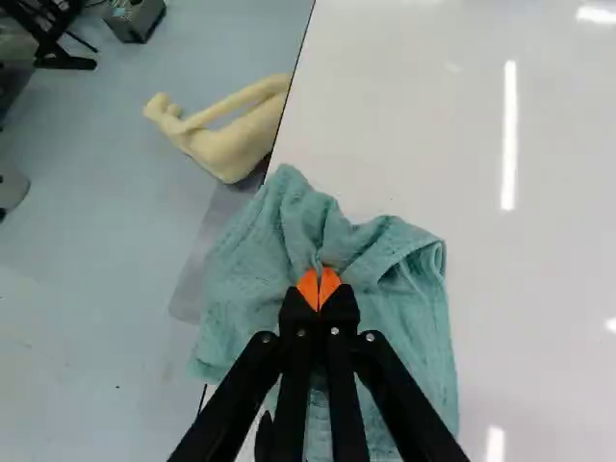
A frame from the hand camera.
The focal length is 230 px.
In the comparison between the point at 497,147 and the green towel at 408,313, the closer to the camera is the green towel at 408,313.
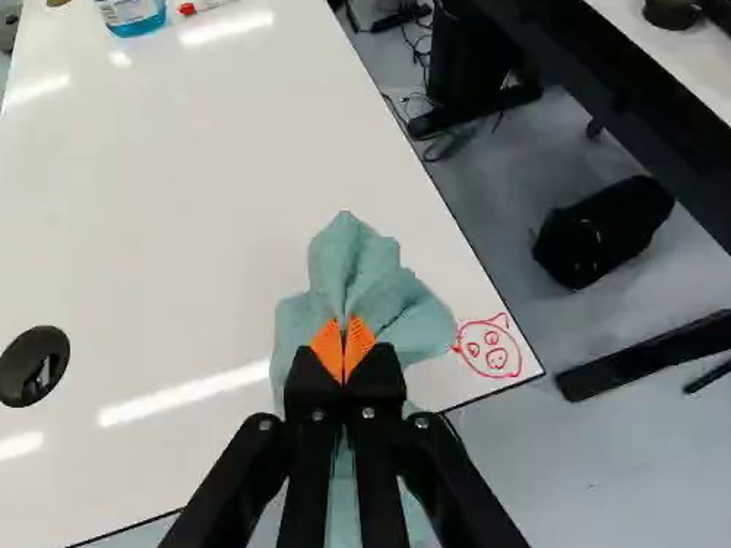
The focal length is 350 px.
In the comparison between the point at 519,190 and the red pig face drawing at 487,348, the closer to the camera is the red pig face drawing at 487,348.
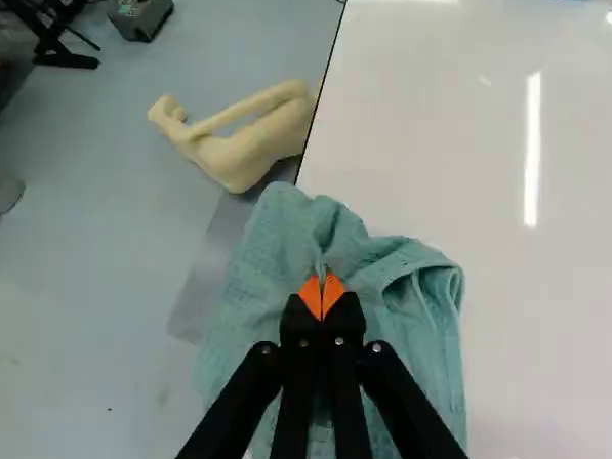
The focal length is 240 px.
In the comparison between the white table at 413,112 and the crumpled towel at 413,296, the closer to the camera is the crumpled towel.
